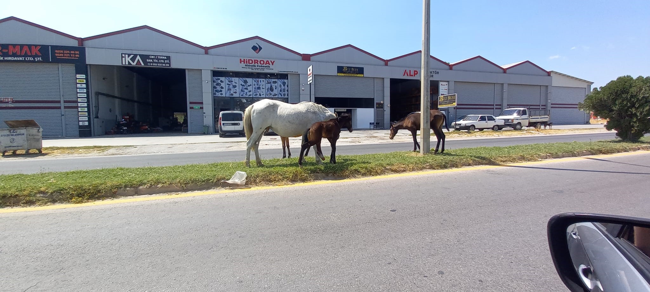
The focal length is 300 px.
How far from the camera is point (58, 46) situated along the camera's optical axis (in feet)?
82.6

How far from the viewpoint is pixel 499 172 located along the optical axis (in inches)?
288

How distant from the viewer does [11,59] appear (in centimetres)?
2441

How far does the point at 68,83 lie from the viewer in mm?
25797

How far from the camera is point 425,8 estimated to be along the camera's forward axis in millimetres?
8758

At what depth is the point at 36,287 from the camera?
102 inches

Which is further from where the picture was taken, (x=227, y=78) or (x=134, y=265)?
(x=227, y=78)

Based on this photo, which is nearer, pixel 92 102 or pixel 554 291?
pixel 554 291

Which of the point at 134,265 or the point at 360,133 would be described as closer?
the point at 134,265

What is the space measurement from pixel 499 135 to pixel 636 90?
11.2 meters

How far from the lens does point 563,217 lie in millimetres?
1630

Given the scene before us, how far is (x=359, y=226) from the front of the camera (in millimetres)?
3924

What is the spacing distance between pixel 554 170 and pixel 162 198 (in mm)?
8864

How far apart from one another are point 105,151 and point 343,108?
76.2 ft

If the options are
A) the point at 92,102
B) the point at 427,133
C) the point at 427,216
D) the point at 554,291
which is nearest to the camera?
the point at 554,291

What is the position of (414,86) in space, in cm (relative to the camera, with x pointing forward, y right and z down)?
(4066, 1206, -800)

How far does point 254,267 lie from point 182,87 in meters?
50.3

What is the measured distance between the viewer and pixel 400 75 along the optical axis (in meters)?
35.5

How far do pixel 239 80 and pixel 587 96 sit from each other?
26844mm

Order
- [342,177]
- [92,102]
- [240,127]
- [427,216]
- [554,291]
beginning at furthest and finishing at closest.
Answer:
[92,102]
[240,127]
[342,177]
[427,216]
[554,291]

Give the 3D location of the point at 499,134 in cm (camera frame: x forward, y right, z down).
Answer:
(2336, 1341, -86)

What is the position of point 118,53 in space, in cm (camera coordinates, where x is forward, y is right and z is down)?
(2658, -1806, -815)

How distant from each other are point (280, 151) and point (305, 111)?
20.3 feet
